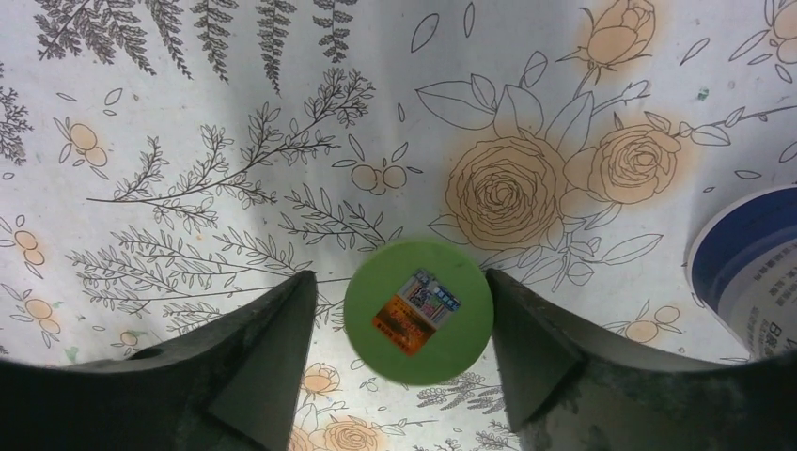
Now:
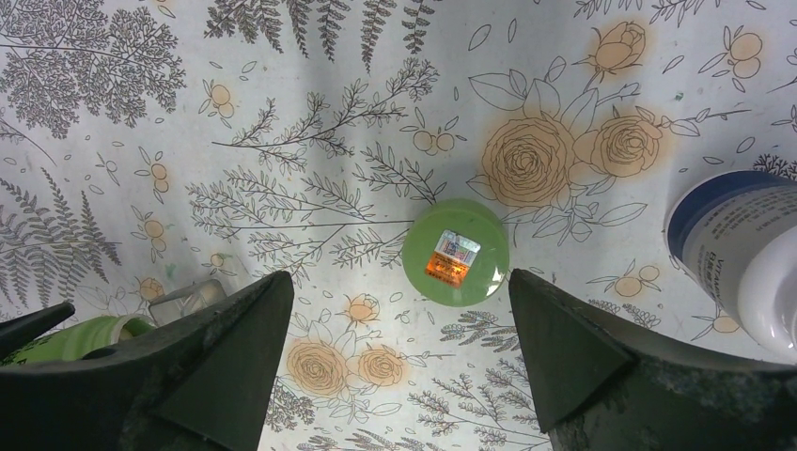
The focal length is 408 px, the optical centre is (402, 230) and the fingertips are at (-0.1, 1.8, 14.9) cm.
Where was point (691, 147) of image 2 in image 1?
[719, 160]
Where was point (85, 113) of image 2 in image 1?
out of view
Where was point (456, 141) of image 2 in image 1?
[408, 175]
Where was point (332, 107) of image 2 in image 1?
[237, 143]
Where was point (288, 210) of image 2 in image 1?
[205, 275]
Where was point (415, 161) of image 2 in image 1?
[358, 203]
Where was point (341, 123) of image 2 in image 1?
[253, 163]
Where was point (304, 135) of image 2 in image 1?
[208, 182]
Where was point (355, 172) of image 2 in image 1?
[282, 223]
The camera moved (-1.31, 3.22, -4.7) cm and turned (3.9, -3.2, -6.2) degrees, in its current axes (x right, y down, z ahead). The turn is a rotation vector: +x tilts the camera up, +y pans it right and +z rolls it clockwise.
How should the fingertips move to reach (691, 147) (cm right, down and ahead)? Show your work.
Match in image 1: (719, 160)
Lens distortion: small
With the camera's turn undone = (719, 160) rotated by (-3.9, 3.2, 6.2) degrees = (759, 223)
Parallax in y = 223 - 147 = 76 px
Pixels from centre = 223 - 230 = -7 px
Depth = (focal length * move down - pixels from centre * move ahead) / parallax = (408 * 3.22 - (-7) * (-4.7)) / 76 = (1313.76 - 32.9) / 76 = 1280.86 / 76 = 16.9 cm
Right of the camera: about 12.2 cm
Down from the camera: about -3.4 cm
Offset = (right, down, depth) - fingertips = (12.2, -3.4, 16.9) - (-0.1, 1.8, 14.9) = (12.3, -5.2, 2.0) cm
If I closed now, would that point be between the fingertips? no
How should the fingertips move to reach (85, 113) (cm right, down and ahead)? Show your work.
Match in image 1: out of view, so can't triangulate
Estimated depth: about 22.3 cm
Right of the camera: about -17.6 cm
Down from the camera: about -6.5 cm
Offset = (right, down, depth) - fingertips = (-17.6, -6.5, 22.3) - (-0.1, 1.8, 14.9) = (-17.5, -8.3, 7.4) cm
If I closed now, would that point be between the fingertips? no
